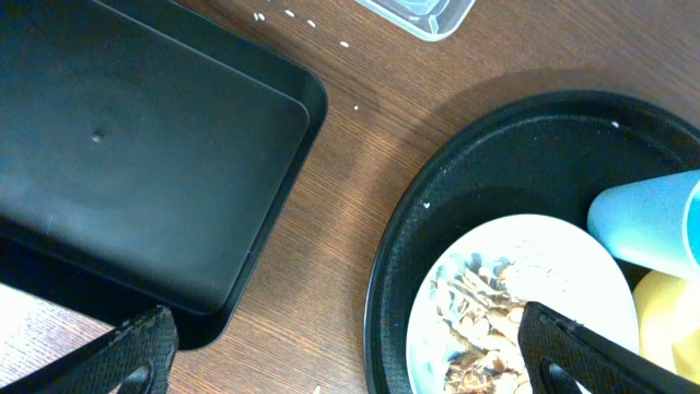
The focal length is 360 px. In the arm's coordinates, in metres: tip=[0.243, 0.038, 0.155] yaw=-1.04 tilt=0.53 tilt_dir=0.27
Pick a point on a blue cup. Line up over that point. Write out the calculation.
Blue cup: at (645, 212)
Spot straight below the gripper: (315, 256)
Offset right in the picture ≈ 0.216 m
Offset up in the picture ≈ 0.033 m
Picture right, in the arm's axes = (cos(yaw), sin(yaw)) = (cos(-1.04), sin(-1.04)) = (0.506, -0.862)
Picture up, in the arm's axes = (-sin(yaw), cos(yaw)) = (0.862, 0.506)
Move = offset right × picture right + offset up × picture up = 0.216 × (0.506, -0.862) + 0.033 × (0.862, 0.506) = (0.138, -0.169) m
Target = tip + move = (0.243, 0.038) + (0.138, -0.169) = (0.381, -0.131) m
Length of the move = √(0.138² + (-0.169)²) = 0.218 m
Already lined up (within 0.02 m)? 0.218 ≥ 0.02, so no
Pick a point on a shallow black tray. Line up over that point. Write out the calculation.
Shallow black tray: at (567, 143)
Spot straight below the gripper: (315, 256)
Offset right in the picture ≈ 0.206 m
Offset up in the picture ≈ 0.091 m
Picture right, in the arm's axes = (cos(yaw), sin(yaw)) = (cos(-1.04), sin(-1.04)) = (0.506, -0.862)
Picture up, in the arm's axes = (-sin(yaw), cos(yaw)) = (0.862, 0.506)
Move = offset right × picture right + offset up × picture up = 0.206 × (0.506, -0.862) + 0.091 × (0.862, 0.506) = (0.183, -0.132) m
Target = tip + move = (0.243, 0.038) + (0.183, -0.132) = (0.426, -0.094) m
Length of the move = √(0.183² + (-0.132)²) = 0.226 m
Already lined up (within 0.02 m)? 0.226 ≥ 0.02, so no
